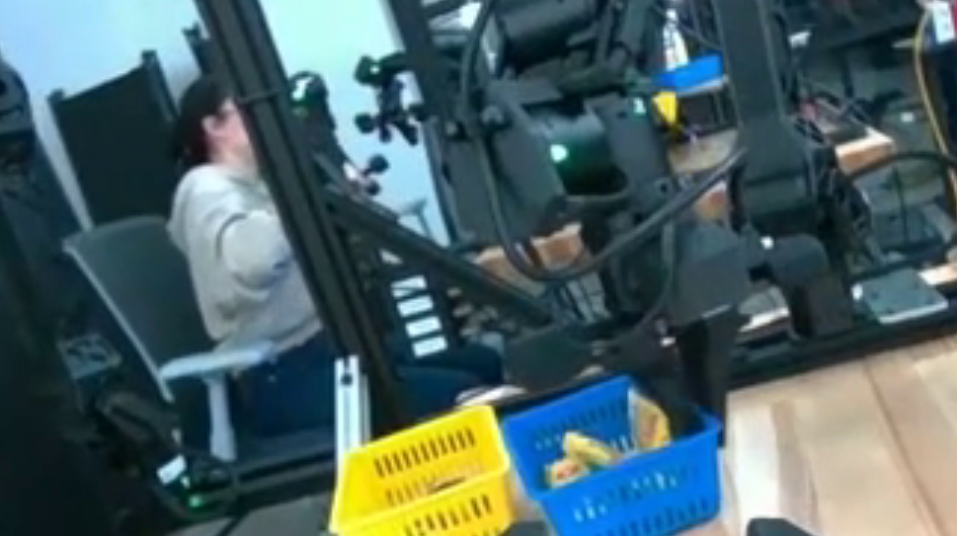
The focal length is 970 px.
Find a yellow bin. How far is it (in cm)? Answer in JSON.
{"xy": [419, 507], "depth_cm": 56.5}
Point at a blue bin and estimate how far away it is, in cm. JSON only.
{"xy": [644, 501], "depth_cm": 53.9}
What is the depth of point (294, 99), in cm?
71.0
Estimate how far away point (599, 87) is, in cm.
48.5
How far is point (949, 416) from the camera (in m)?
0.590
